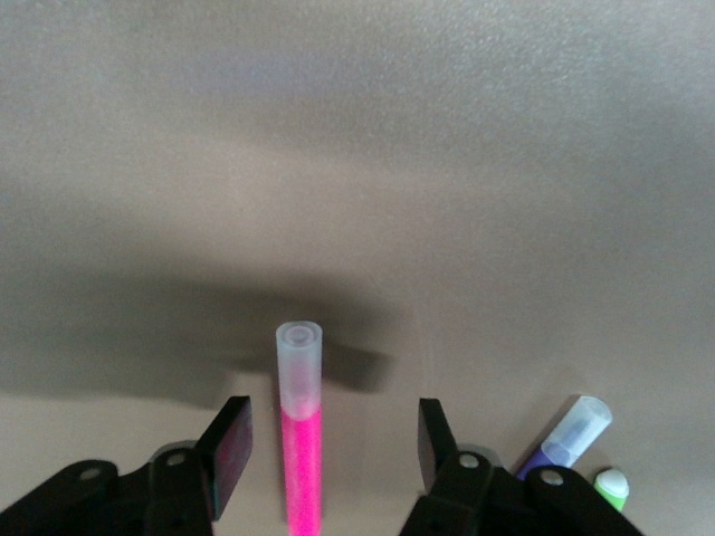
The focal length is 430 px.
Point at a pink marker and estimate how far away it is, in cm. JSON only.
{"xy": [298, 340], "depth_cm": 14.3}
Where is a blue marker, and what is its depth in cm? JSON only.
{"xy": [587, 419], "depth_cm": 19.0}
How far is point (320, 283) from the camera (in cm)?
14.2
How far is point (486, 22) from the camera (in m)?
0.108
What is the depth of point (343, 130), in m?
0.117
